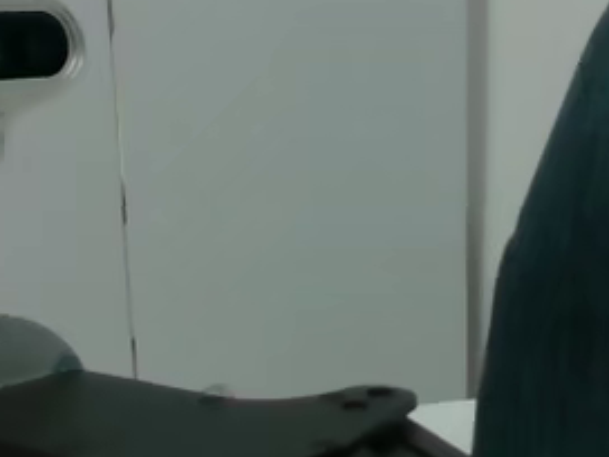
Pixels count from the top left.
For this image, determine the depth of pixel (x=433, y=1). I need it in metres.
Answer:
1.111 metres from the camera.
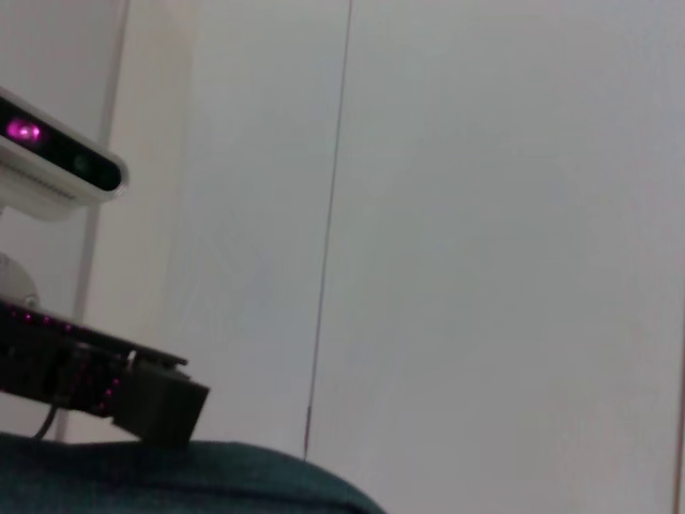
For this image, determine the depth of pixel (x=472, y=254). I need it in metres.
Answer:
0.512 metres from the camera.
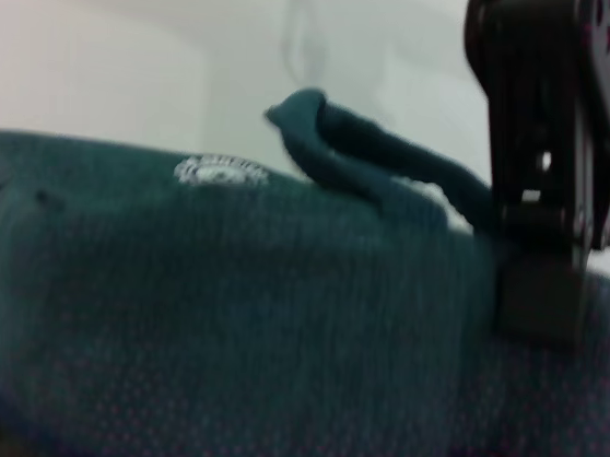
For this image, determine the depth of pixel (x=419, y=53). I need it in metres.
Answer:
0.442 metres from the camera.
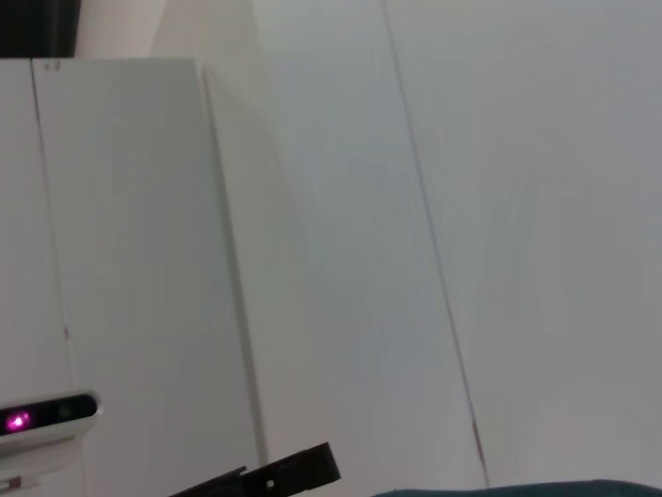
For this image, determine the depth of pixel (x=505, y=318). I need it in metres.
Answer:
0.623 metres from the camera.
